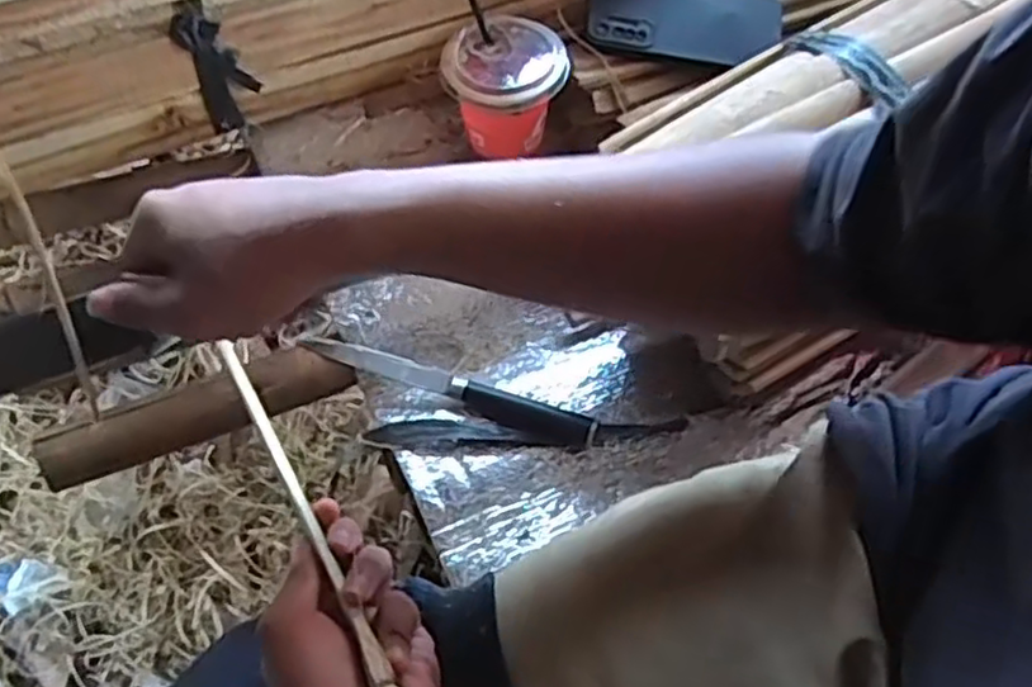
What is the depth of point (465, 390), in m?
0.626
